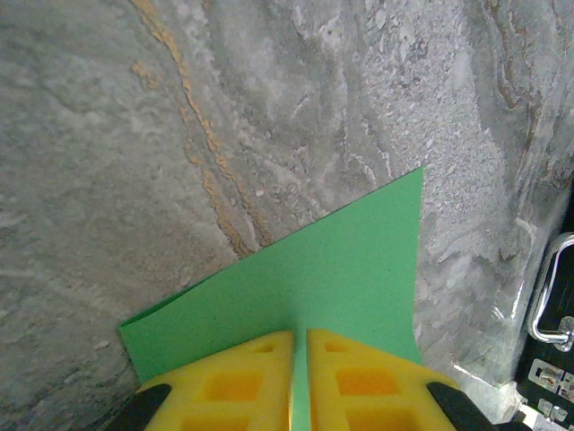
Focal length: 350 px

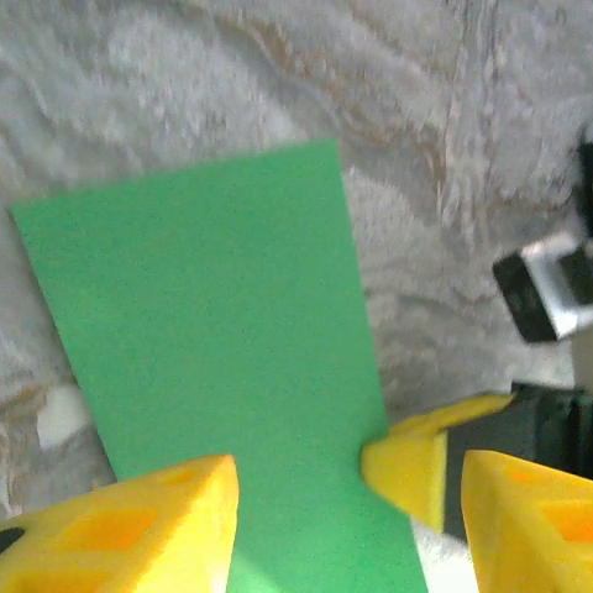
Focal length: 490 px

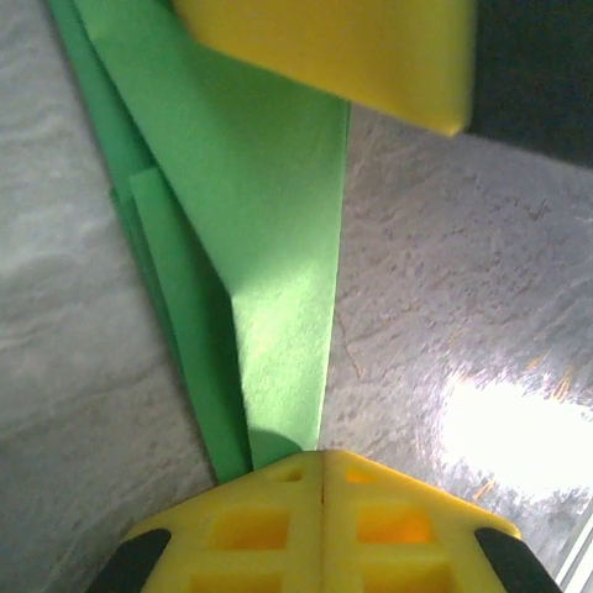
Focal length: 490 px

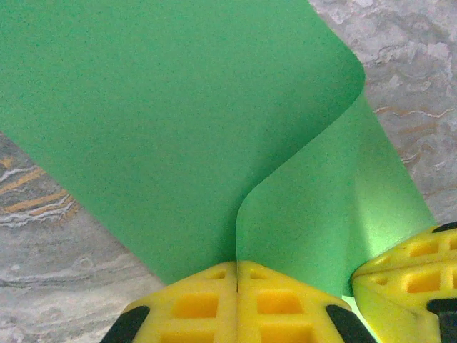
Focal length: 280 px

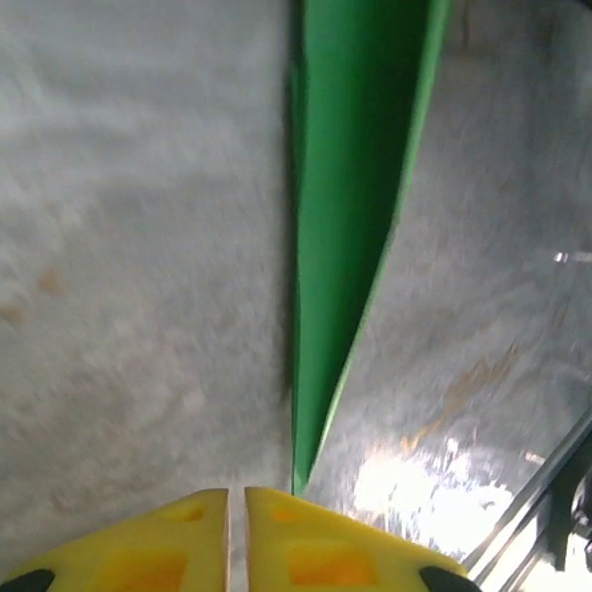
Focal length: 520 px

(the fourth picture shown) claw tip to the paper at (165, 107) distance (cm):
5.9
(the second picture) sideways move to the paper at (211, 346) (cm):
left 4.9
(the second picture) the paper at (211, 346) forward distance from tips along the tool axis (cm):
8.2
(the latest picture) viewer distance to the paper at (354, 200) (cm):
11.8
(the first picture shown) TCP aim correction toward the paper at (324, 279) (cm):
right 0.8 and up 1.4
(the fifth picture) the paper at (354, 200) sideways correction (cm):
right 2.7
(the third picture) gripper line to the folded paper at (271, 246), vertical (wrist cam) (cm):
up 4.6
